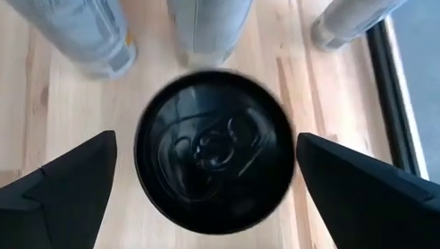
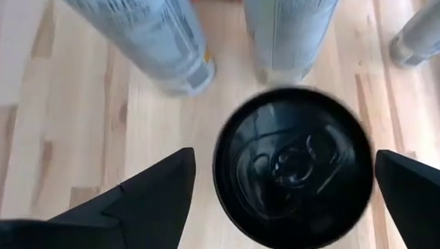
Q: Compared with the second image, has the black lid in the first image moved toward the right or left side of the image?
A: Left
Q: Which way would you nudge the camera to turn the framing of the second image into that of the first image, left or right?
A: Right
